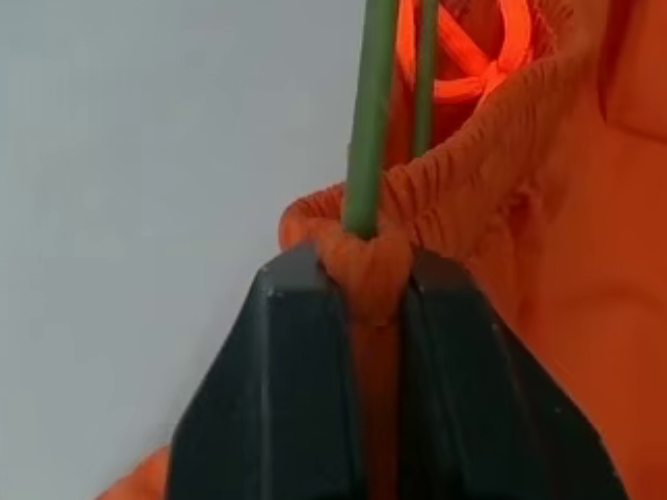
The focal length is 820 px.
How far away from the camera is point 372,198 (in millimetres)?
86

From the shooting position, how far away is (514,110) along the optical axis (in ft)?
0.388

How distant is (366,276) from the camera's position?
8.1 cm

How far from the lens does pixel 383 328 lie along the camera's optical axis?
0.081m

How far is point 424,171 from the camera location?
0.100 meters

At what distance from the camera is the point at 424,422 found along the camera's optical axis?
2.76 inches

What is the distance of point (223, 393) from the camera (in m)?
0.069

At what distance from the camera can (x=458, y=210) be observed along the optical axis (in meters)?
0.108

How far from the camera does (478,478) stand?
6.4 cm

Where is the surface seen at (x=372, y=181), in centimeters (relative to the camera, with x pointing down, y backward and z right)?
(-0.7, -8.7, 0.4)

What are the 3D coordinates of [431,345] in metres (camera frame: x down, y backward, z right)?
(0.008, -0.073, 0.008)

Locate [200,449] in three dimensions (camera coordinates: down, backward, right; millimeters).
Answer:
(16, -65, -11)
